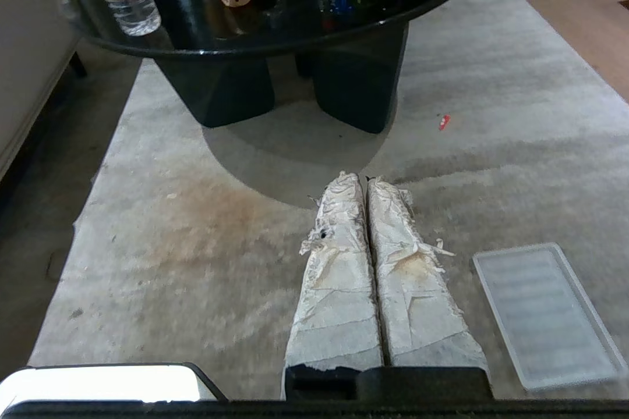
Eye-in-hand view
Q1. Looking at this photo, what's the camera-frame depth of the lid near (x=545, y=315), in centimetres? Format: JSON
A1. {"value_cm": 70.8}

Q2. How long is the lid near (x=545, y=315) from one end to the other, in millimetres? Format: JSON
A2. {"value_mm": 274}

